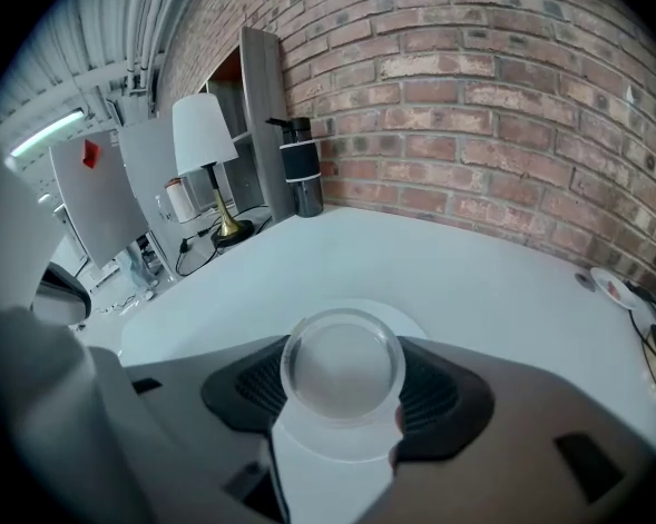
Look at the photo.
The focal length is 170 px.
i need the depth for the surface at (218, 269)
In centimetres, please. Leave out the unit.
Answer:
30.0
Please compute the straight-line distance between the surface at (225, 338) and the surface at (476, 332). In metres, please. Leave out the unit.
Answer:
0.288
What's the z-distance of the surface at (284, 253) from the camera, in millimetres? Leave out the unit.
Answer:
316
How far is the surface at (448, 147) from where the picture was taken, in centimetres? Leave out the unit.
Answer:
23.8
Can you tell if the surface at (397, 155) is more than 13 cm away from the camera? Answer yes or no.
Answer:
yes
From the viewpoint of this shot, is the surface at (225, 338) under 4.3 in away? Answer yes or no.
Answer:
no
